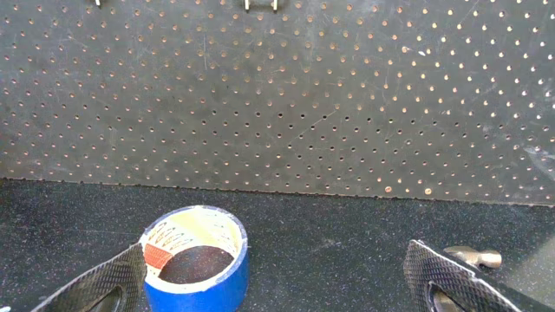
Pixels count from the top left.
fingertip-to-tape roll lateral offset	0.079 meters to the left.
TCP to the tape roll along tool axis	0.136 meters.
